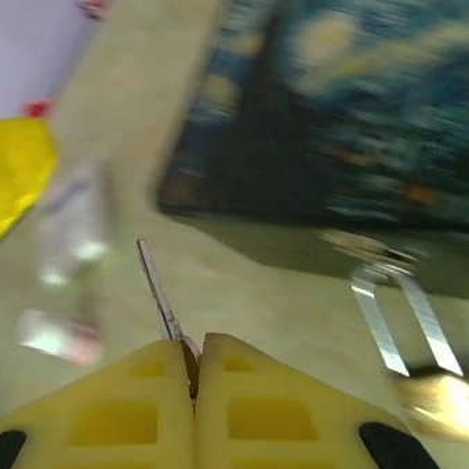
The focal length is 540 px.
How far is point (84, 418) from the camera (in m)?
0.07
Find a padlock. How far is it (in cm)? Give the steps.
Position in the image: (440, 397)
Opposite edges: (391, 372), (447, 342)
Apparent span = √((447 - 391)² + (372 - 342)²) = 64 px
Real span ≈ 2.5 cm
Depth = focal length · real span / apparent span = 540 · 2.5 / 64 = 21.1 cm
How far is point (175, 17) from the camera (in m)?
0.56
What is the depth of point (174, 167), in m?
0.28
